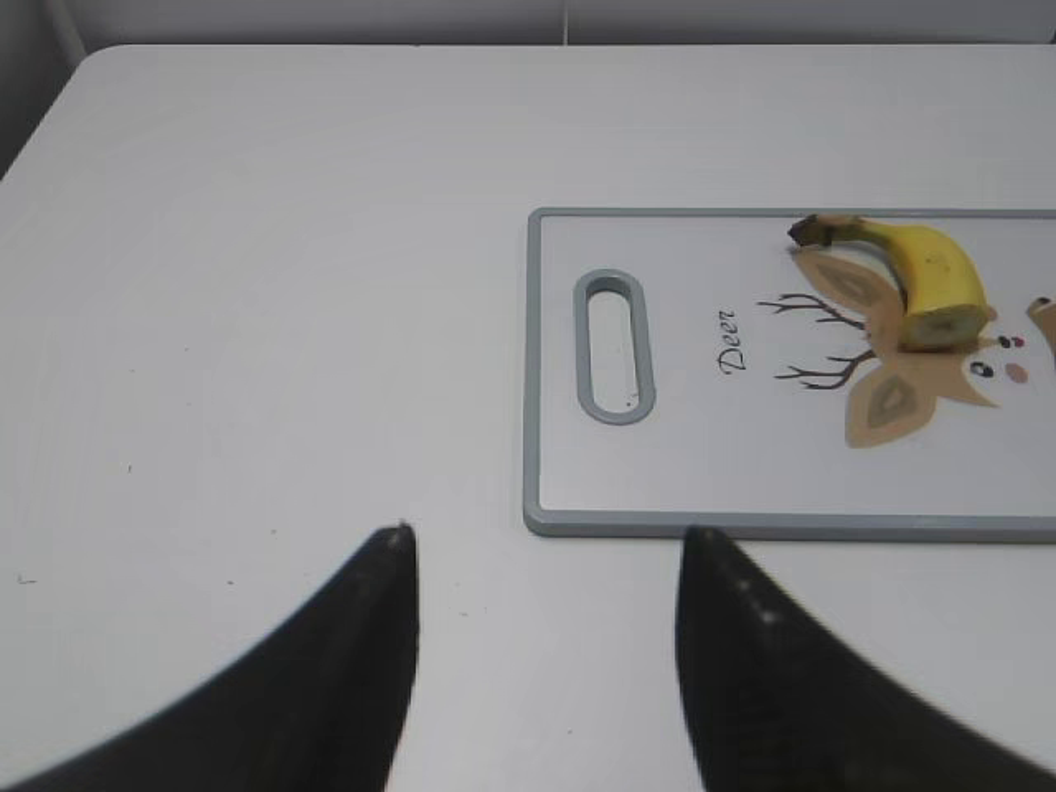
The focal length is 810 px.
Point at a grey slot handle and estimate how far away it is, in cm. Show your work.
Position in the image: (596, 281)
Opposite edges: (577, 348), (649, 345)
Apparent size = √((649 − 577)² + (348 − 345)²) = 72 px
True size ≈ 3.9 cm
Distance from the camera = focal length × true size / apparent size = 810 × 3.9 / 72 = 43.9 cm
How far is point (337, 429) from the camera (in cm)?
41.2
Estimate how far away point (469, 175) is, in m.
0.55
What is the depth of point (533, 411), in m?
0.41
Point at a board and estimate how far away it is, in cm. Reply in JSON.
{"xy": [771, 424], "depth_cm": 40.7}
